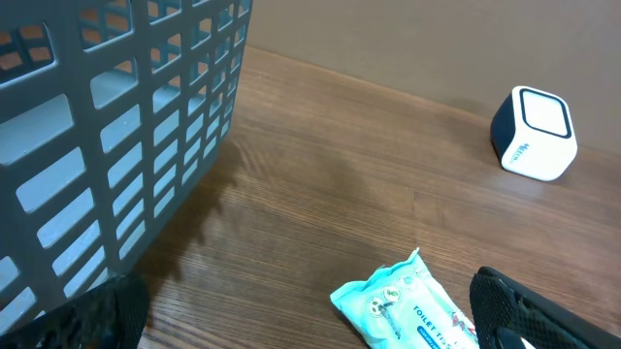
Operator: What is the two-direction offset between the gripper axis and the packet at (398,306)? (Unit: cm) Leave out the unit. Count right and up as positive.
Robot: [+6.3, -11.2]
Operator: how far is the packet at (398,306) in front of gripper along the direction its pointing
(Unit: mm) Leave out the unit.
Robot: 90
